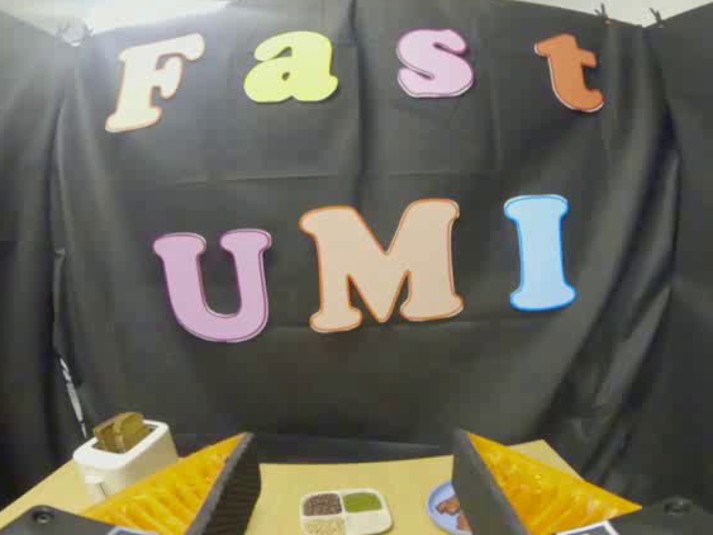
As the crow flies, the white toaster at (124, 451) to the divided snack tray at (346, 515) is 42 cm.
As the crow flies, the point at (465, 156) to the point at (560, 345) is 54 cm.
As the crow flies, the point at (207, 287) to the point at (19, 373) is 63 cm.
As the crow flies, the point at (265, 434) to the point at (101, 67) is 127 cm.
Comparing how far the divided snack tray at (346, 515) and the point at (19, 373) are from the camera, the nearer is the divided snack tray at (346, 515).
